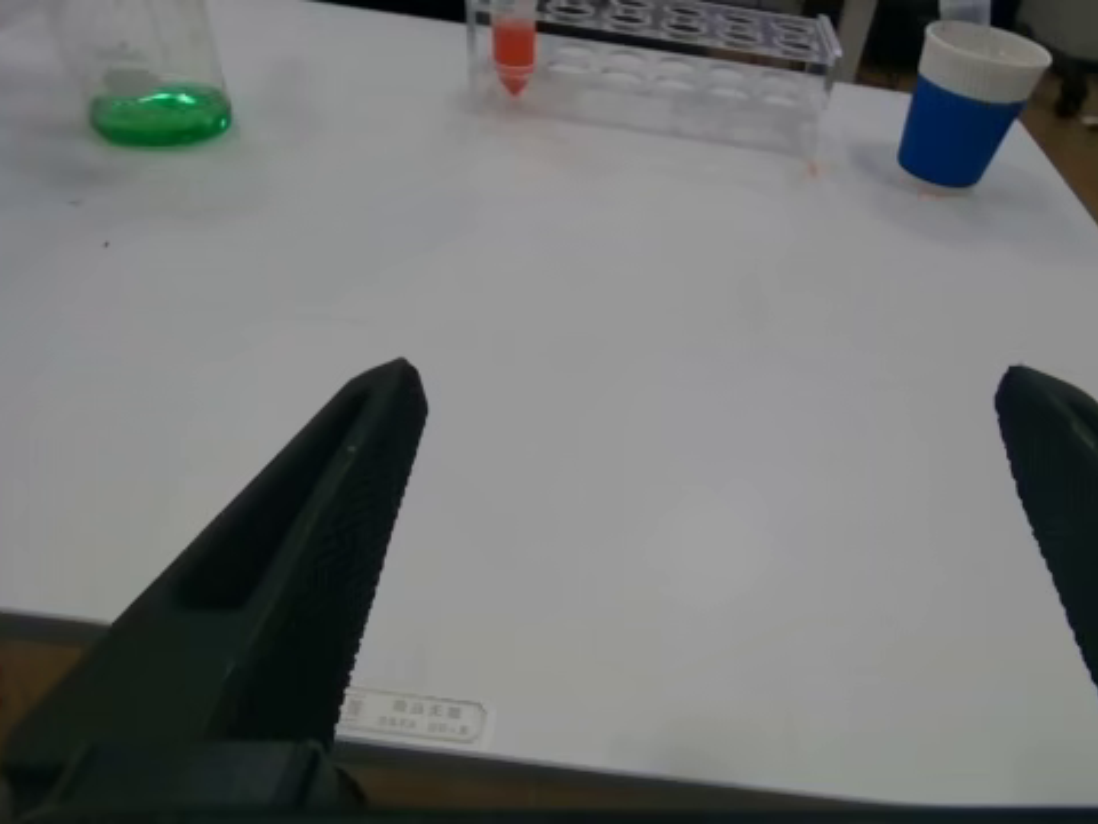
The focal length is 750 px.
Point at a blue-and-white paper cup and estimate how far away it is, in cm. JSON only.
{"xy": [984, 65], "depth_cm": 43.2}
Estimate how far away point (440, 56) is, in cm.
56.3
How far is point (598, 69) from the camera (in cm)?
58.0
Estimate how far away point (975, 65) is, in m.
0.434
